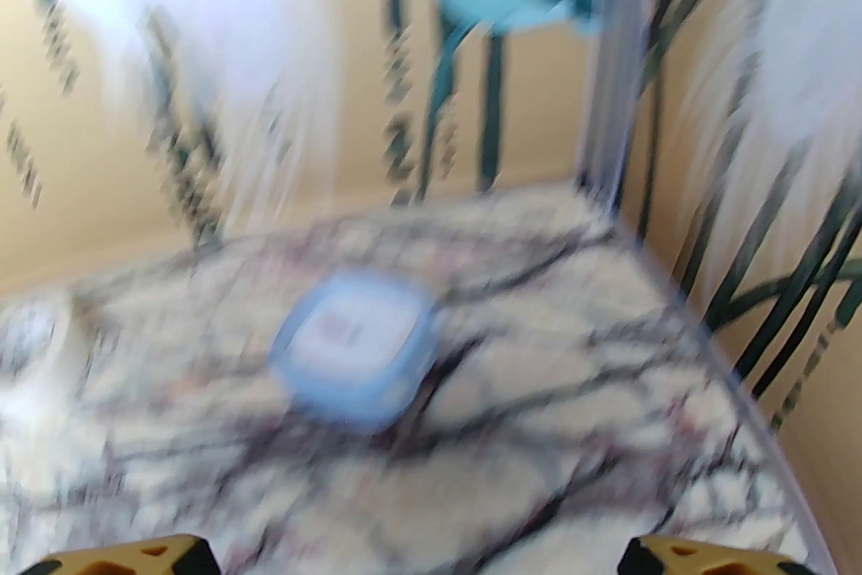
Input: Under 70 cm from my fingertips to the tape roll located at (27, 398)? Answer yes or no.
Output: yes
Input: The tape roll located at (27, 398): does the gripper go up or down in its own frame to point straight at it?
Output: down
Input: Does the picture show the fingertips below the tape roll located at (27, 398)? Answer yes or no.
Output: yes
